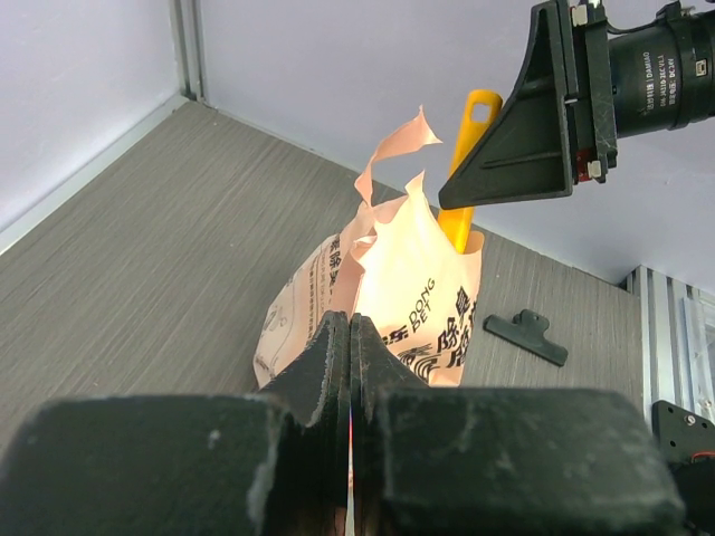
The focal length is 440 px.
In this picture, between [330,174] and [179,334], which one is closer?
[179,334]

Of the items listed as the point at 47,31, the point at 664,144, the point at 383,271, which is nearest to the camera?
the point at 383,271

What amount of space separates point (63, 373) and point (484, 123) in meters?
0.415

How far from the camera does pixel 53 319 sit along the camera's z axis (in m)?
0.422

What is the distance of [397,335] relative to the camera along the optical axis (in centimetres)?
22.7

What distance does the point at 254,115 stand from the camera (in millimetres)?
680

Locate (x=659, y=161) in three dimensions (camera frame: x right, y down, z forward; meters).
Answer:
(0.358, -0.130, 0.515)

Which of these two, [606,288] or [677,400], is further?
[606,288]

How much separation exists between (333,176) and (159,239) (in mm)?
243

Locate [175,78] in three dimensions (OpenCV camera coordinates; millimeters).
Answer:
(-273, -287, 650)

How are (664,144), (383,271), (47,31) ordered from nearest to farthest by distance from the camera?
(383,271)
(47,31)
(664,144)

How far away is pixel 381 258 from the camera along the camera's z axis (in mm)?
220

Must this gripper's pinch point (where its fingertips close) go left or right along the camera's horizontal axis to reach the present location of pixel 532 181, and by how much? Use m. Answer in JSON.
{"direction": "right", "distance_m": 0.108}

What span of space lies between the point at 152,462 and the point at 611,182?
0.635 m

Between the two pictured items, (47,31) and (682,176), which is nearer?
(47,31)

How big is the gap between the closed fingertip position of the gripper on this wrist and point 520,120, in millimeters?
180

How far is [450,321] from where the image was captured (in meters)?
0.270

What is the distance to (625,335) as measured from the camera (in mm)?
557

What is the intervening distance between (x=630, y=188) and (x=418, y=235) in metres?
0.441

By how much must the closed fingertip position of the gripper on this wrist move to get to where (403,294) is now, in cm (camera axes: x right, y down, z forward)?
(2.7, -0.6, 8.2)

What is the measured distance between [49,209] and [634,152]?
68.4cm

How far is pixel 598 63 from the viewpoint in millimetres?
227

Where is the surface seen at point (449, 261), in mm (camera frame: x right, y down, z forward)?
(56, -5, 272)

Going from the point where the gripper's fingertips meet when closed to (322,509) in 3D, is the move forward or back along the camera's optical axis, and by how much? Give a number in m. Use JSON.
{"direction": "back", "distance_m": 0.085}

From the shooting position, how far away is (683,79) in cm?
22.6

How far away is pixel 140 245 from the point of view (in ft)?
1.601

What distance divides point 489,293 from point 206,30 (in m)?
0.527
